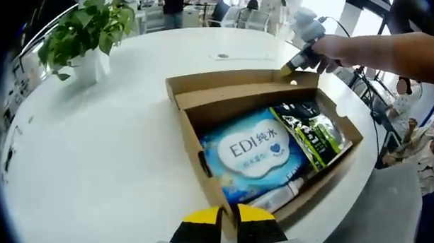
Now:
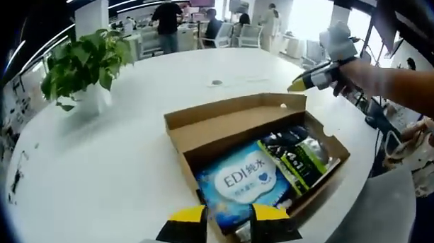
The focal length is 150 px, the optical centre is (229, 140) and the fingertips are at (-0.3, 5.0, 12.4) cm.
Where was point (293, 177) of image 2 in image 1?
[310, 151]
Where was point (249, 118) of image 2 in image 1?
[259, 87]
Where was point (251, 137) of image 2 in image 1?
[262, 104]
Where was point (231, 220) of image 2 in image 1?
[236, 197]
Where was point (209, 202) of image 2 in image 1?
[212, 173]
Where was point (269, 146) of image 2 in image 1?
[282, 115]
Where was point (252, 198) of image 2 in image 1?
[262, 172]
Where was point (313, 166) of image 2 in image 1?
[328, 143]
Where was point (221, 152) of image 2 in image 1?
[228, 117]
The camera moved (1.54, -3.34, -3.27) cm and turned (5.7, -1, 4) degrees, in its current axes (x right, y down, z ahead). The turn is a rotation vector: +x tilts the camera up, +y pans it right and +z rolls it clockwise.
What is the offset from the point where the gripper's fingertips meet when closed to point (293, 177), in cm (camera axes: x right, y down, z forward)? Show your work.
In image 1: (310, 151)
Lens distortion: too large to triangulate
Depth by eye ≈ 22.1 cm
Right of the camera ≈ 10.4 cm
Down from the camera ≈ 6.1 cm
Offset = (right, down, depth) − fingertips = (10.4, 6.1, 22.1) − (-0.3, 5.0, 12.4) = (10.7, 1.1, 9.7) cm
Between the fingers? no
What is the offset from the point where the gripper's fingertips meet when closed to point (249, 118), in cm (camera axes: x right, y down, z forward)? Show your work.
In image 1: (259, 87)
Lens distortion: too large to triangulate
Depth by eye ≈ 32.6 cm
Right of the camera = (x − centre x) × depth ÷ focal length = (249 − 229) × 32.6 ÷ 150 = 4.3 cm
Down from the camera = (y − centre y) × depth ÷ focal length = (118 − 140) × 32.6 ÷ 150 = -4.8 cm
Offset = (right, down, depth) − fingertips = (4.3, -4.8, 32.6) − (-0.3, 5.0, 12.4) = (4.6, -9.8, 20.2) cm
Between the fingers? no
